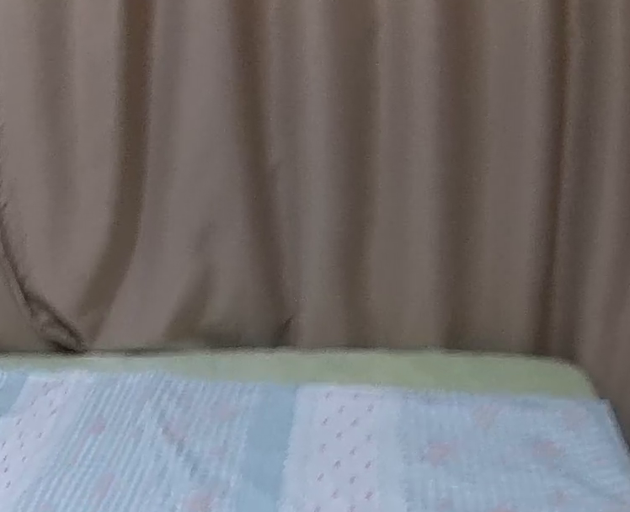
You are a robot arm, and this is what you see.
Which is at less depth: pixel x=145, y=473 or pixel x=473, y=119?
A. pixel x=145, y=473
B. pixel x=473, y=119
A. pixel x=145, y=473
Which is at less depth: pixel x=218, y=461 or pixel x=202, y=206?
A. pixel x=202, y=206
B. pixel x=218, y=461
B. pixel x=218, y=461
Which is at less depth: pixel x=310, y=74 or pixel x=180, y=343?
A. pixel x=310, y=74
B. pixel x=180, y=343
A. pixel x=310, y=74
